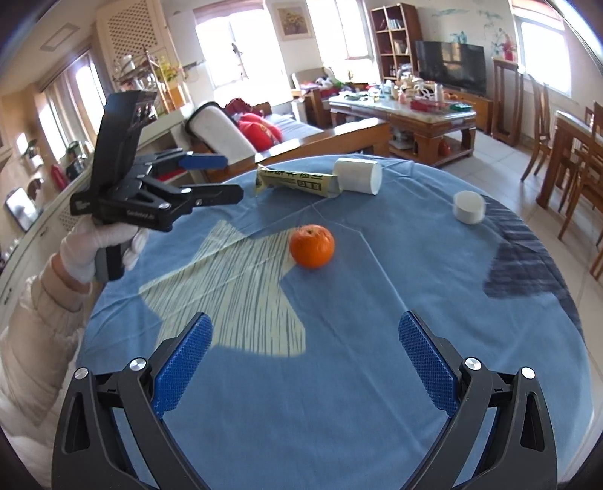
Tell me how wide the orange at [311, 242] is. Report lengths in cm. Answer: 3.9 centimeters
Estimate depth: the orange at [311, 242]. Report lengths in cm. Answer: 19.4 centimeters
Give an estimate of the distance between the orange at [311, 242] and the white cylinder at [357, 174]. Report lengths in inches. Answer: 4.5 inches
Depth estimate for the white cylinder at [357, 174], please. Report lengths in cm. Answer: 25.2 centimeters
